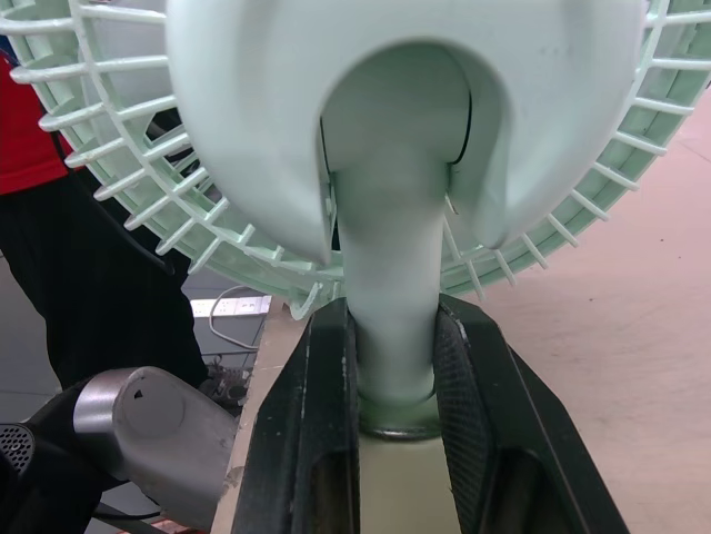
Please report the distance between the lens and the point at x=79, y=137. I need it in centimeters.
8.4 cm
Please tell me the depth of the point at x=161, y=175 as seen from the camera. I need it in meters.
0.087 m
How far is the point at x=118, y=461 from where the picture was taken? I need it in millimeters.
324 mm
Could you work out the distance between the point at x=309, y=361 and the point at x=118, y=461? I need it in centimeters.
33.3 cm
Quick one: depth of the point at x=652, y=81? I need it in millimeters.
86 mm
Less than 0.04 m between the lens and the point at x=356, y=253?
nope
